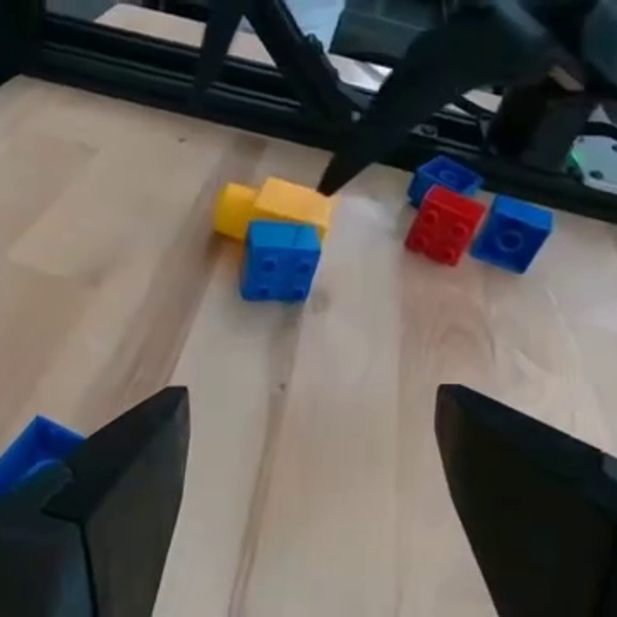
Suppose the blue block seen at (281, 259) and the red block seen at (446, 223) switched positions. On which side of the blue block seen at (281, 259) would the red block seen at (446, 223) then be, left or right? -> left
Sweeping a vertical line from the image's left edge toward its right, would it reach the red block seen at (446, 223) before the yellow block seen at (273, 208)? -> no
